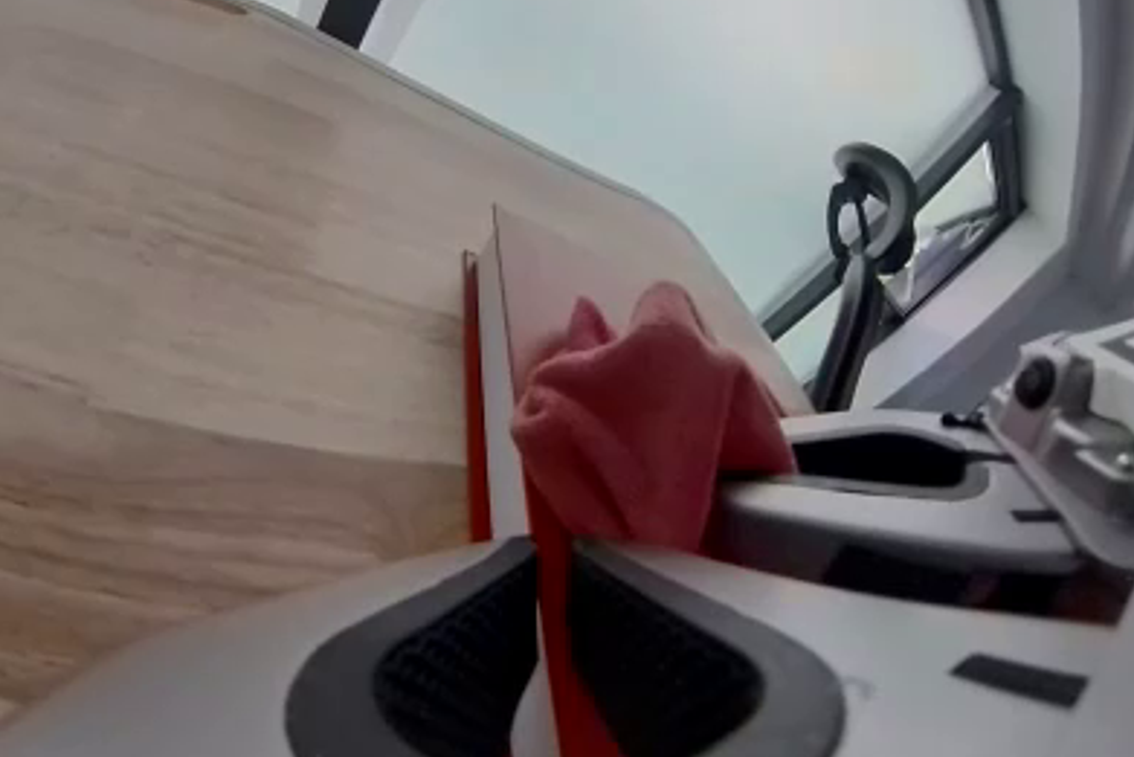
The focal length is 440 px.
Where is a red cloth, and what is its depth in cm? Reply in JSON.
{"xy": [627, 424], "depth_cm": 10.5}
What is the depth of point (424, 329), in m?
0.188
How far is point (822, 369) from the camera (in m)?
0.438
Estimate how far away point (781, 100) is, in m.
0.964
